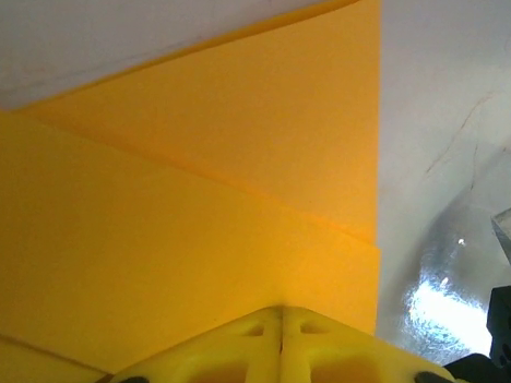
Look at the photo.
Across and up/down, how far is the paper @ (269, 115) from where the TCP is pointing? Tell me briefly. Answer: Shift it 0.2 cm to the left and 4.9 cm up.
